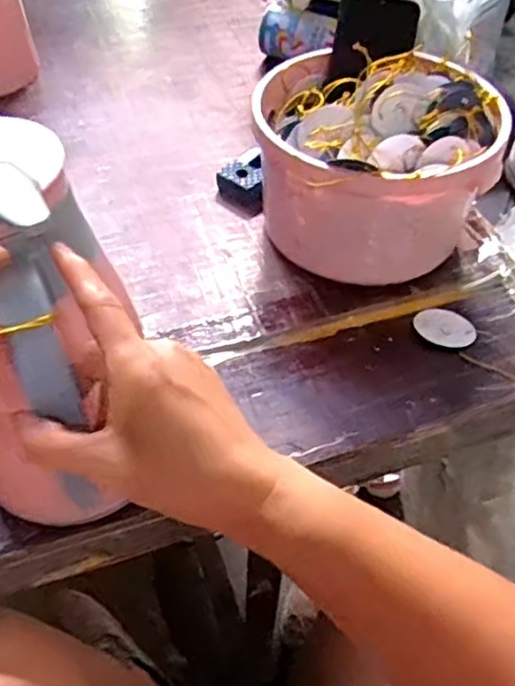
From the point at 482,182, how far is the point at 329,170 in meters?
0.139

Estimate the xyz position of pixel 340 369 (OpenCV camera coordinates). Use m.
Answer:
(0.071, 0.023, 0.571)

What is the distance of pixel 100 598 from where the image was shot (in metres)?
0.905

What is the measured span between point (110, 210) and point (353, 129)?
276mm

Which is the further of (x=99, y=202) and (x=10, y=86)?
(x=10, y=86)

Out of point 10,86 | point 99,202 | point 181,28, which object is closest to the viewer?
point 99,202

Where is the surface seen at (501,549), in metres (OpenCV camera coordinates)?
(0.226, 0.192, 0.621)

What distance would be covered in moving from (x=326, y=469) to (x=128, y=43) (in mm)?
760

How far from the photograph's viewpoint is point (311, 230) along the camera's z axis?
61.0 centimetres

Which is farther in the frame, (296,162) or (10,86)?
(10,86)

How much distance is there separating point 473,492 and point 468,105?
13.82 inches

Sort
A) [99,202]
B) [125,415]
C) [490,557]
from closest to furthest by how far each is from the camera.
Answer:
[125,415] < [490,557] < [99,202]

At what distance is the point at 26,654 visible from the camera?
47.9 cm

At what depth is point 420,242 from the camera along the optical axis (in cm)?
63.1

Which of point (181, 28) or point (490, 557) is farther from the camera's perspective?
point (181, 28)

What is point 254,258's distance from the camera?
0.659 m

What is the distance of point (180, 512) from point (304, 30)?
76.6 cm

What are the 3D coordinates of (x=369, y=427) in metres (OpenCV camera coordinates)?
(0.089, 0.068, 0.530)

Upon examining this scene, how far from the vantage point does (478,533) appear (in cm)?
65.9

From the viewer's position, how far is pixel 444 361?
582mm

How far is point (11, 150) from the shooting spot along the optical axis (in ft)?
1.063

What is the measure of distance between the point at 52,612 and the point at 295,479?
652 mm

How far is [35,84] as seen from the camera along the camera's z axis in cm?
89.7
